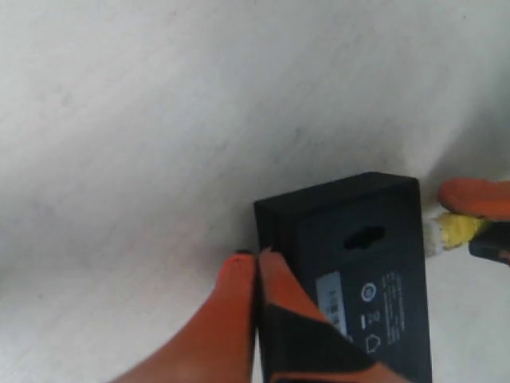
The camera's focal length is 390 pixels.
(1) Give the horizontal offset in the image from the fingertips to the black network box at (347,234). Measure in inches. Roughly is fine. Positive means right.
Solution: +1
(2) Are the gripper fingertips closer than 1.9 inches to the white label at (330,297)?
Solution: Yep
